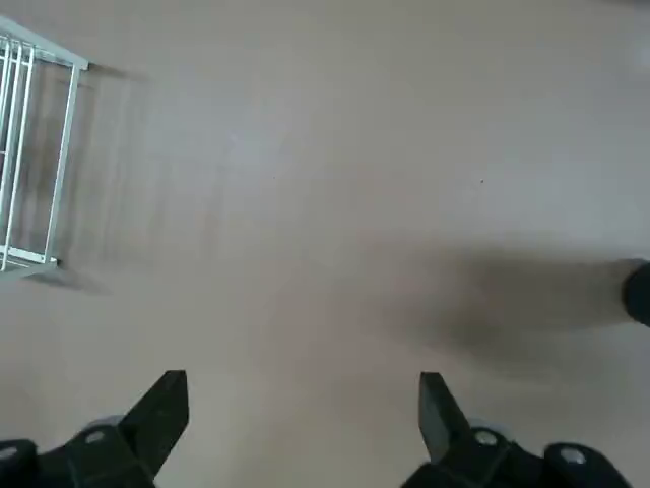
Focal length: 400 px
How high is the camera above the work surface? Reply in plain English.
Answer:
It's 0.583 m up.
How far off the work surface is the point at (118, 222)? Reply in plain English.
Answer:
It's 0.000 m up.
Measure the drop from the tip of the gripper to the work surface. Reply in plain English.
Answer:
I'd estimate 0.434 m.
